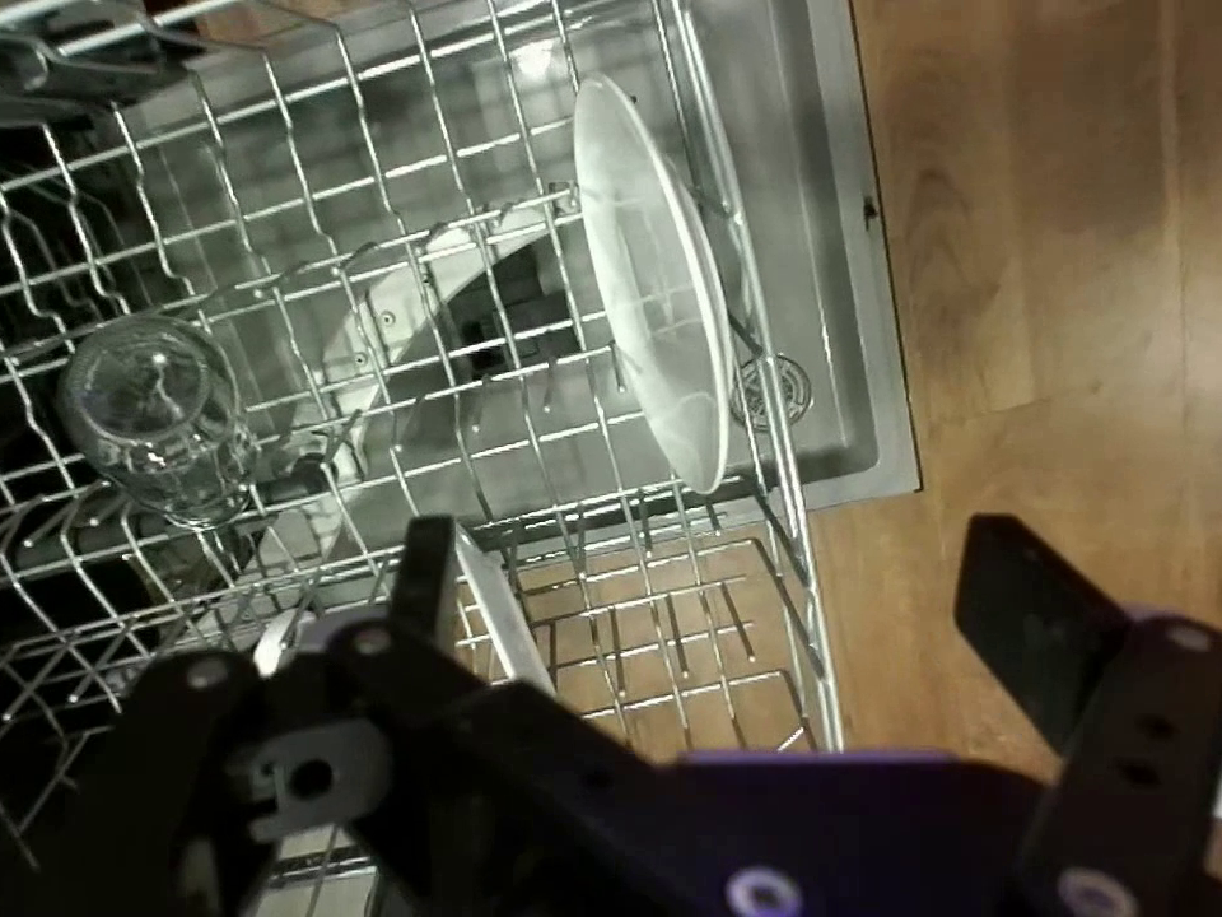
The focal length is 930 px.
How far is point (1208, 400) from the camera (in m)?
1.116
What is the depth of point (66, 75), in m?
0.414
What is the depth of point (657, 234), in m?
0.425
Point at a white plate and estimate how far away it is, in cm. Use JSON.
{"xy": [666, 361], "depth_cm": 48.7}
